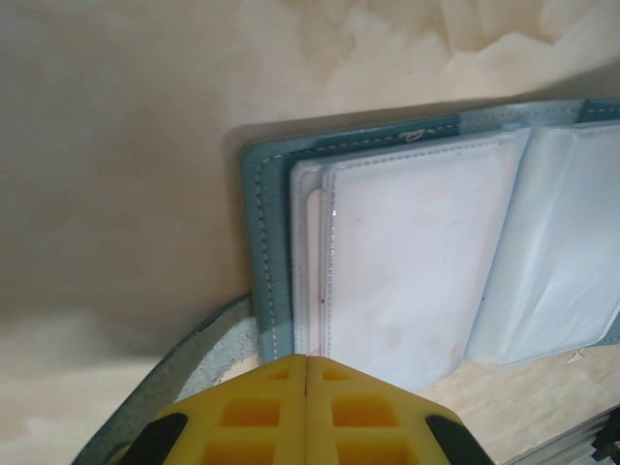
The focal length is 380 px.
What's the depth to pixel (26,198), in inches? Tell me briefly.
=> The camera sees pixel (26,198) at a depth of 2.8 in.
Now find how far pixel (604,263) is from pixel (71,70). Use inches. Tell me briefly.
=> In the real scene, pixel (71,70) and pixel (604,263) are separated by 6.2 in, point to point.
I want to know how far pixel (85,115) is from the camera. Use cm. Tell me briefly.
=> The z-distance from the camera to pixel (85,115) is 6.8 cm.
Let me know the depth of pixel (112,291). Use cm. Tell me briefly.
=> From the lens, pixel (112,291) is about 8.6 cm away.
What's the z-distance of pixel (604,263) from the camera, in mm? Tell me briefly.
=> Seen from the camera, pixel (604,263) lies at a depth of 127 mm.
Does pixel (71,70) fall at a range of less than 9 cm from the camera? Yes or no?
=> Yes
